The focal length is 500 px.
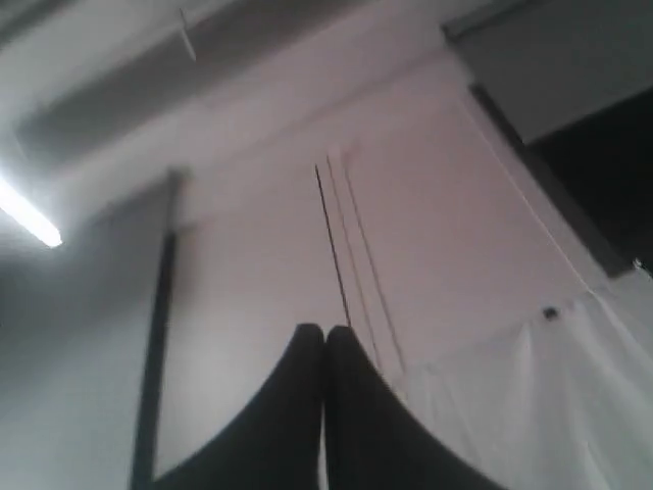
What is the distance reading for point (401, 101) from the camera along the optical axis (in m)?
1.395

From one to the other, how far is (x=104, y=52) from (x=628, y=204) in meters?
1.272

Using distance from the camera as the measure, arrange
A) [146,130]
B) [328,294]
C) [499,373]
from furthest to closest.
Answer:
[146,130]
[328,294]
[499,373]

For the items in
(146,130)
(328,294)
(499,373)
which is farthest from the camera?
(146,130)

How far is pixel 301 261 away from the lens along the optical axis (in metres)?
1.184

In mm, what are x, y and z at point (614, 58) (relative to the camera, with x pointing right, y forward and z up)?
(607, 1065, 342)

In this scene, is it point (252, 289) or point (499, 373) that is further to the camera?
point (252, 289)

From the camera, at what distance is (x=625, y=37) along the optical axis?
3.556 ft

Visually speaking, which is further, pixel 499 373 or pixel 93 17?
pixel 93 17

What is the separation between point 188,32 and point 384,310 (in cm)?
86.6

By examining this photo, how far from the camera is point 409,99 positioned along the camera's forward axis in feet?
4.539

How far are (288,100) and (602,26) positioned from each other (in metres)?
0.774

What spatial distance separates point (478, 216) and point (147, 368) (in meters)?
0.787

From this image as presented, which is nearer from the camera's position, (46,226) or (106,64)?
(46,226)

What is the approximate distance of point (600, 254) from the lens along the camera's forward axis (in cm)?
88.6

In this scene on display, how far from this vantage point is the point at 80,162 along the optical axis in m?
1.505

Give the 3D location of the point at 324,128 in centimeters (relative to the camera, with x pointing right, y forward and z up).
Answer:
(-0.1, 144.7, 27.0)

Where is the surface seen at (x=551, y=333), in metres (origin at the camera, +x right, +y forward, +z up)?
(0.367, 0.823, -0.181)

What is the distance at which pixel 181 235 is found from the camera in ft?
4.791

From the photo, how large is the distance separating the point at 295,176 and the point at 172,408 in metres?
0.662

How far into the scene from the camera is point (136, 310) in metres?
1.260

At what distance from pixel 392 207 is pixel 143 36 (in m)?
0.778

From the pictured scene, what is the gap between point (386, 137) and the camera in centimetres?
135.2
